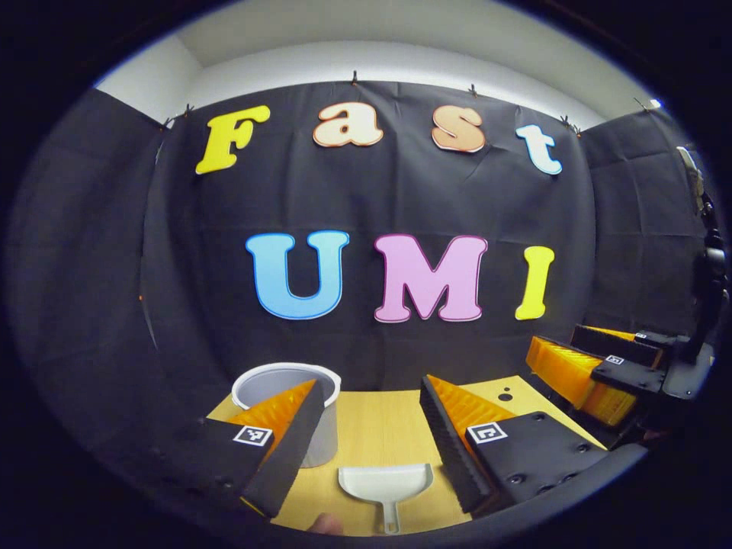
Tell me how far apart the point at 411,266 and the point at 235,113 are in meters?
0.81

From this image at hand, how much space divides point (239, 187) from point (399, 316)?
0.60 metres

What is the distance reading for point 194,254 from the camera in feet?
2.04

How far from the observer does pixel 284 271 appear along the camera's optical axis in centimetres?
61.5

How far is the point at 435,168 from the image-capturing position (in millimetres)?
571

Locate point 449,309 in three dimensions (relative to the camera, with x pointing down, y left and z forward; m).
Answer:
(0.107, -0.223, 0.618)

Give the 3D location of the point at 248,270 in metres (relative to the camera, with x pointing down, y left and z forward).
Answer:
(-0.015, 0.324, 0.621)

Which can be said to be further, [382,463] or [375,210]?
[375,210]

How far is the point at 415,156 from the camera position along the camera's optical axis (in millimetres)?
566

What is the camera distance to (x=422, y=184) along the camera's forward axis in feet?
1.90

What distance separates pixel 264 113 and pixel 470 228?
2.416ft

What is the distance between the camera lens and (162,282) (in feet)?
1.92

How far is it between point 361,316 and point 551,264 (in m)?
0.62

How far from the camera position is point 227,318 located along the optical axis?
636 millimetres

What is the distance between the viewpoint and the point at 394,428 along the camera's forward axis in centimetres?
46.0

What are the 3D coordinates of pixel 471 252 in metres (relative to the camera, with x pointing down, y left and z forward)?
(-0.069, -0.280, 0.602)

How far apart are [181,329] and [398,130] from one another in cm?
96.5

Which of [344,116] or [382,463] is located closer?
[382,463]

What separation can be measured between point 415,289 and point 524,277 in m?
0.35

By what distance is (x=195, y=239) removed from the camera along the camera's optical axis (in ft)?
2.02
